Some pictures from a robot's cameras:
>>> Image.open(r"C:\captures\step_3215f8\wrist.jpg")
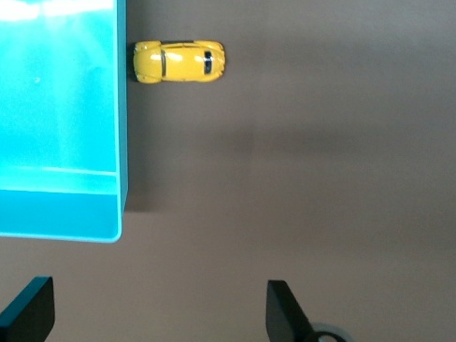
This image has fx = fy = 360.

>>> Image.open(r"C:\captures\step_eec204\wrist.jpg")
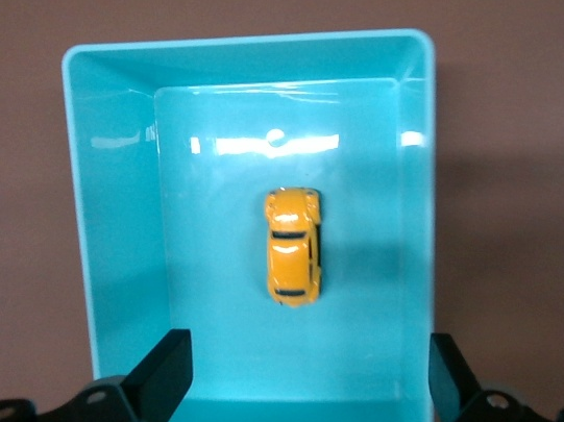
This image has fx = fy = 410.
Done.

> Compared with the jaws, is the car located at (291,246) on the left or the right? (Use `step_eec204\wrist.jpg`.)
left
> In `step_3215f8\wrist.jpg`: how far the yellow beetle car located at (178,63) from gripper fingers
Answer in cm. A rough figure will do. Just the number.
30
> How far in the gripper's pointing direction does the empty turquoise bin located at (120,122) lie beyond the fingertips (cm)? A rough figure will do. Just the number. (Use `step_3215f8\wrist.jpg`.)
22
